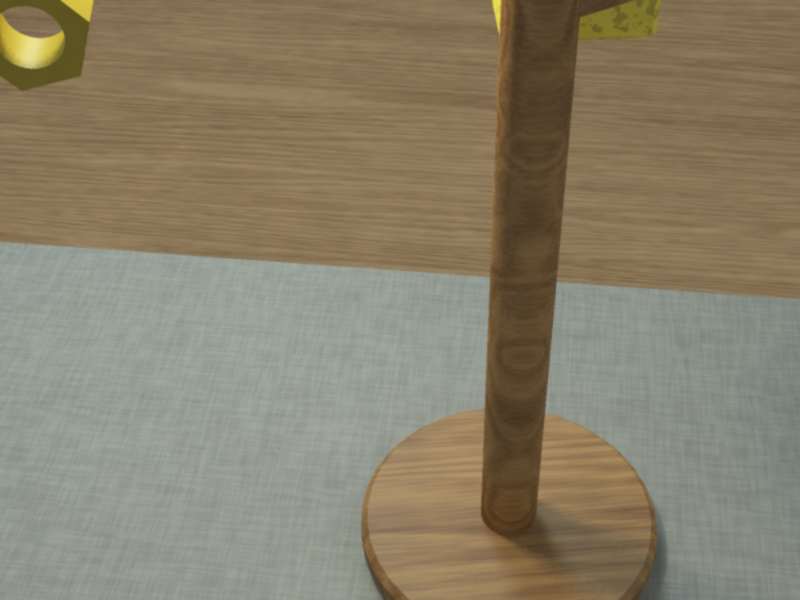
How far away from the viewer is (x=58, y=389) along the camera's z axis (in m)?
0.632

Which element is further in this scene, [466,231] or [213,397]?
[466,231]

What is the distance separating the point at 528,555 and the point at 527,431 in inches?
2.69

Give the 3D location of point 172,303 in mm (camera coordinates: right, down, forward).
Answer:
(-124, 2, 677)

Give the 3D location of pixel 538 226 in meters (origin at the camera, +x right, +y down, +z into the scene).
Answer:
(0.047, -0.025, 0.425)

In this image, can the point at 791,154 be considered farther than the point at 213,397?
Yes

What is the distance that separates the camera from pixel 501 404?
488 millimetres

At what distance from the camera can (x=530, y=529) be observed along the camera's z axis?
545mm

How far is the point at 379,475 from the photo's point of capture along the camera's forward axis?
56.8cm

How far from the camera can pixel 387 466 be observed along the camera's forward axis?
572mm

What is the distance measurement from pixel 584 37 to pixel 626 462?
213mm

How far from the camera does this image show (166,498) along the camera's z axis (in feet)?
1.899

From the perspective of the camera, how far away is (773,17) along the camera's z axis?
242.2 cm

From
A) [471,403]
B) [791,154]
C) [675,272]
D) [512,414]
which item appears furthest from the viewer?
[791,154]

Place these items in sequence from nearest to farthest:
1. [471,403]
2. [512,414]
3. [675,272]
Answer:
[512,414]
[471,403]
[675,272]

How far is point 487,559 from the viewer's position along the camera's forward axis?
0.533 meters

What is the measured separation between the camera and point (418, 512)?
0.553m

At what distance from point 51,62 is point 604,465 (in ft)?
1.047

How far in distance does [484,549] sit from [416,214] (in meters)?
1.477

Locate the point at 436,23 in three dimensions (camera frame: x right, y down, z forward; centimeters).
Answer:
(7.1, -54.0, 243.1)

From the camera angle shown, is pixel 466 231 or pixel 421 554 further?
pixel 466 231

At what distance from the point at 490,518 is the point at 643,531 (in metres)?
0.067

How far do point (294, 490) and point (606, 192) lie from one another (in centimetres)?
151.9
